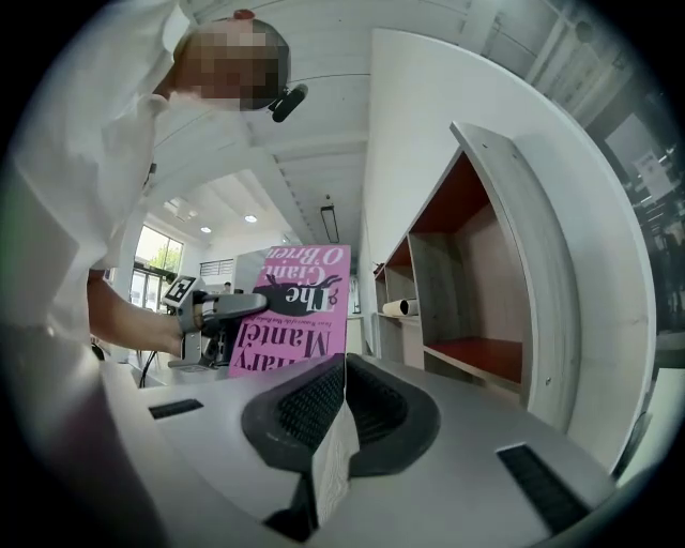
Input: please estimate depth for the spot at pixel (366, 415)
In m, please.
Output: 0.078 meters or so.
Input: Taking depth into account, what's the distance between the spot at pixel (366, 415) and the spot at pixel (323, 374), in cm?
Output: Best guess: 4.0 centimeters.
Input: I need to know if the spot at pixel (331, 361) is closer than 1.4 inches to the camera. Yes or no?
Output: no
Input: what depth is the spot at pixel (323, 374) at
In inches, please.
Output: 3.1 inches, roughly.
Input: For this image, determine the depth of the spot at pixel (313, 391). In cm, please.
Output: It's roughly 6.8 centimeters from the lens.
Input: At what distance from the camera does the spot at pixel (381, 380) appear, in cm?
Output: 7.1 centimeters.
